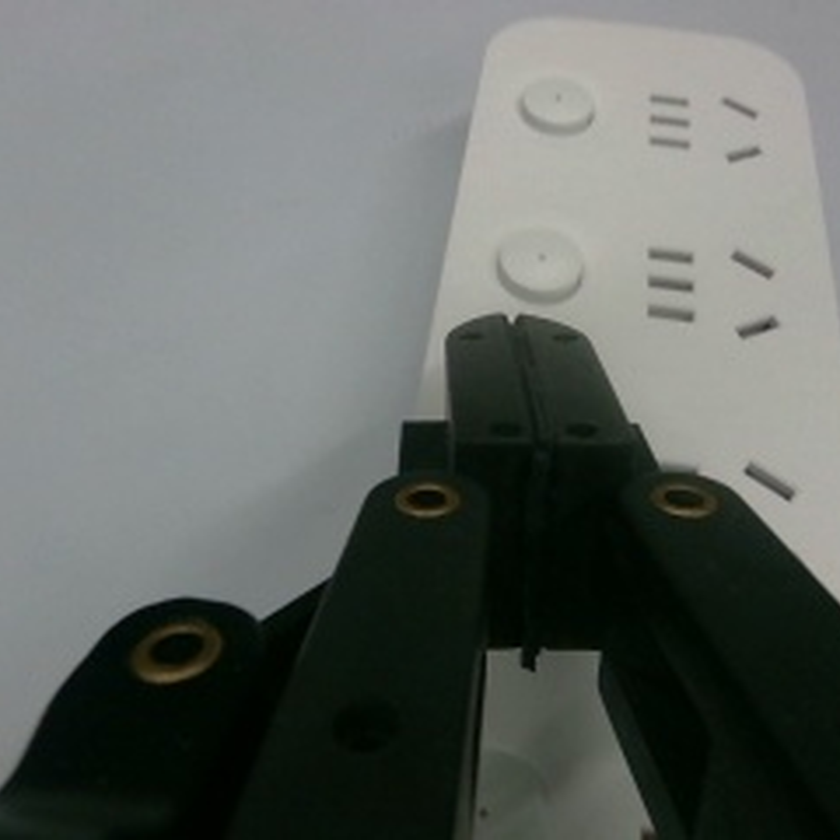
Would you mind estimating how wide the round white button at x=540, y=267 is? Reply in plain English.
The round white button at x=540, y=267 is approximately 1.5 cm in width.
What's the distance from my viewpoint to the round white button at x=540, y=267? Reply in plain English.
The z-distance from the camera to the round white button at x=540, y=267 is 13.1 cm.
